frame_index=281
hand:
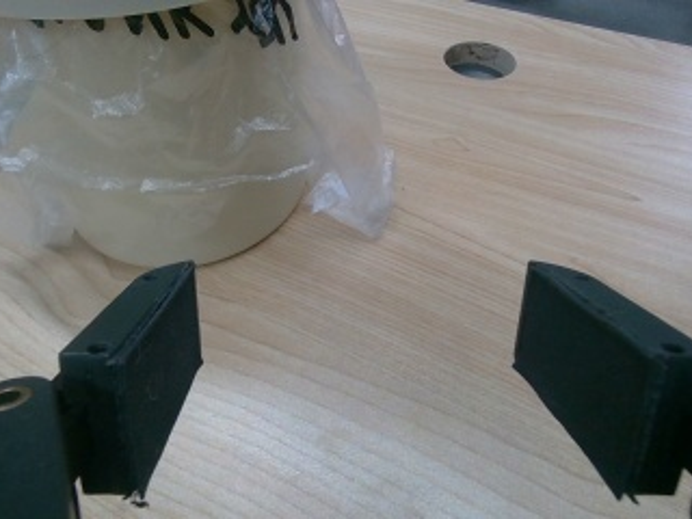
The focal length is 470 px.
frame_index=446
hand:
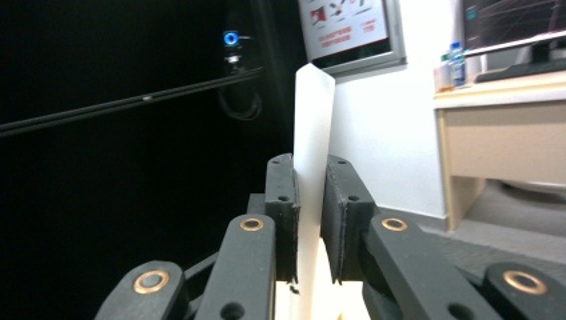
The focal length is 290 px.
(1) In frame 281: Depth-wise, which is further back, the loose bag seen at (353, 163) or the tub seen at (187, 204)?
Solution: loose bag
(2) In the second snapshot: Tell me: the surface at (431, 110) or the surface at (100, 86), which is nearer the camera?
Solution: surface at (100, 86)
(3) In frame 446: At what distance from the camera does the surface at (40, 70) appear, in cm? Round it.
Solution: 102
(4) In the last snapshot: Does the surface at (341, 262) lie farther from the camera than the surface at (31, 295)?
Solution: no
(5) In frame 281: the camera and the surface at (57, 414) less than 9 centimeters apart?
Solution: yes
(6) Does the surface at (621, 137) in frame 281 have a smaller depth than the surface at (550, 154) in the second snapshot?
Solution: yes
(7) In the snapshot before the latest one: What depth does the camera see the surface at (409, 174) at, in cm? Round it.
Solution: 26
